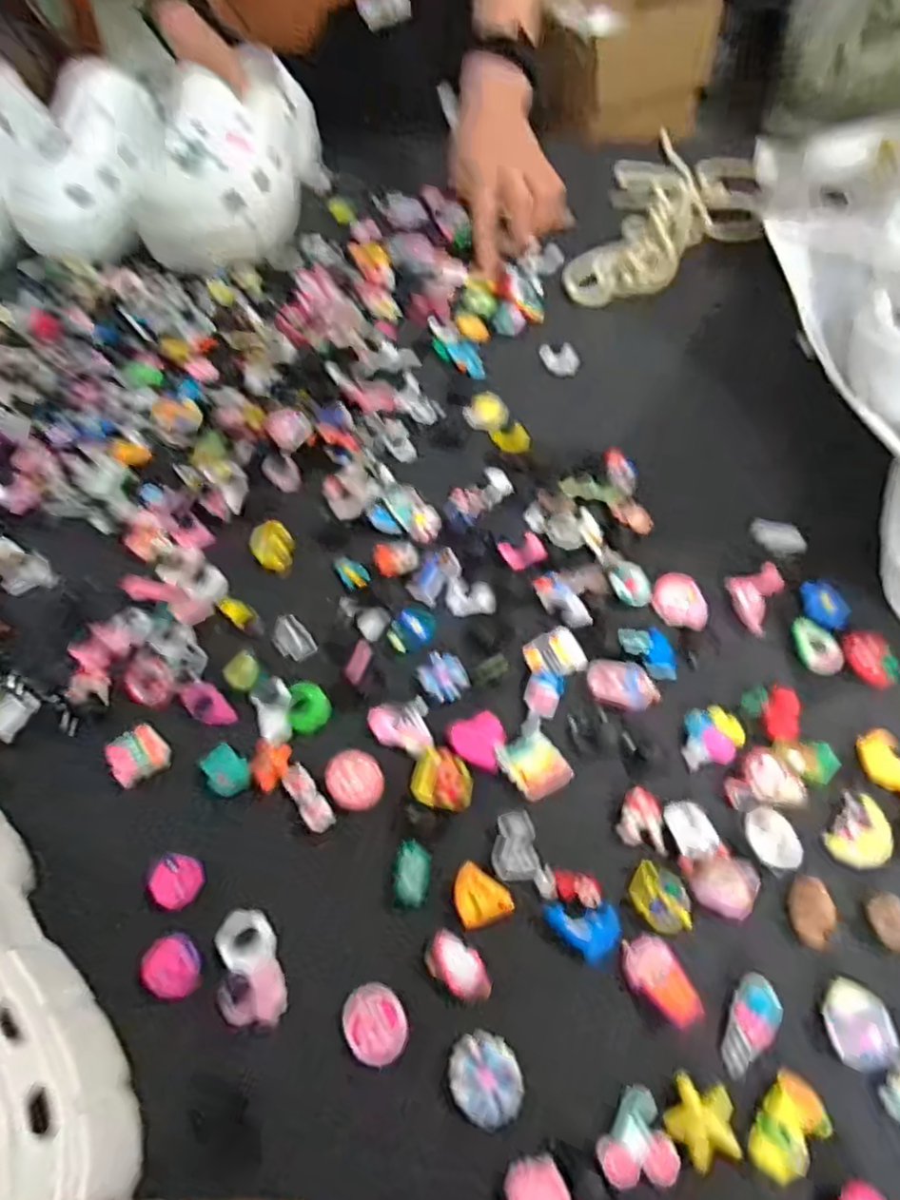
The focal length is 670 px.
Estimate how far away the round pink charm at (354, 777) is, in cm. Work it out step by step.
Edge pixels: (354, 749), (354, 812)
True size: about 3.2 cm
Size in pixels = 812 - 749 = 63 px
Distance = focal length * true size / size in pixels = 670 * 3.2 / 63 = 34.0 cm
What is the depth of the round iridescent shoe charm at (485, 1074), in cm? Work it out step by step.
Edge pixels: (485, 1031), (486, 1131)
True size: about 4.0 cm
Size in pixels = sqrt((486 - 485)^2 + (1131 - 1031)^2) = 100 px
Distance = focal length * true size / size in pixels = 670 * 4.0 / 100 = 26.8 cm
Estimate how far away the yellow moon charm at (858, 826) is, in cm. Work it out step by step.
Edge pixels: (858, 791), (859, 870)
True size: about 3.6 cm
Size in pixels = sqrt((859 - 858)^2 + (870 - 791)^2) = 79 px
Distance = focal length * true size / size in pixels = 670 * 3.6 / 79 = 30.5 cm
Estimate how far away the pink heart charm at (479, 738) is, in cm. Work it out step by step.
Edge pixels: (486, 710), (486, 772)
True size: about 3.2 cm
Size in pixels = 772 - 710 = 62 px
Distance = focal length * true size / size in pixels = 670 * 3.2 / 62 = 34.6 cm
